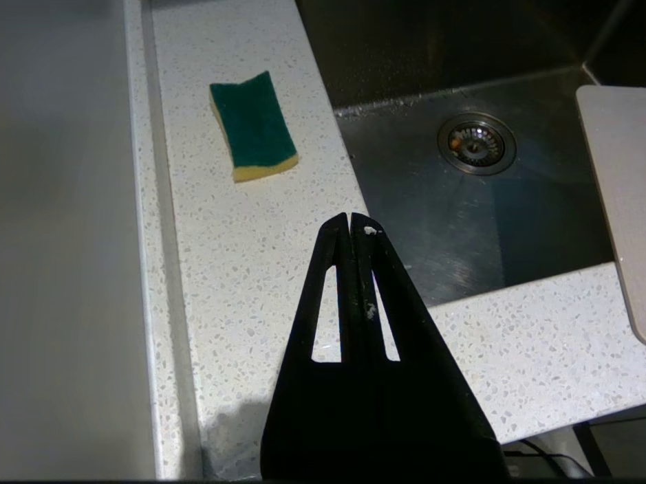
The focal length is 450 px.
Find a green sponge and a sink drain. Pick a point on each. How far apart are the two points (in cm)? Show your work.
Green sponge: pixel (245, 101), depth ≈ 36.6 cm
Sink drain: pixel (477, 142), depth ≈ 67.8 cm
Gap in the image plane ≈ 30.6 cm
Depth gap = 67.8 - 36.6 = 31.2 cm
Total distance = √(gap in the image plane² + depth gap²) = √(30.6² + 31.2²) = 43.7 cm
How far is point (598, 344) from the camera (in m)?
0.321
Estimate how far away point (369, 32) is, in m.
0.602
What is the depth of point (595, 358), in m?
0.317
